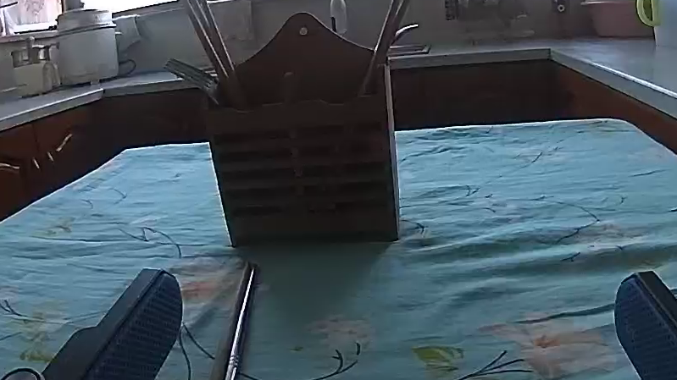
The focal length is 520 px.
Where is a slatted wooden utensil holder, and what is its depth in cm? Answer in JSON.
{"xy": [306, 165], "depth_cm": 40.0}
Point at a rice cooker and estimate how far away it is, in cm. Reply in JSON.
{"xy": [85, 50], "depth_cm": 178.9}
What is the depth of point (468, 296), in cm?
31.0
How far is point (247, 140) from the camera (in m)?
0.398
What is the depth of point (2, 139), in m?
1.086
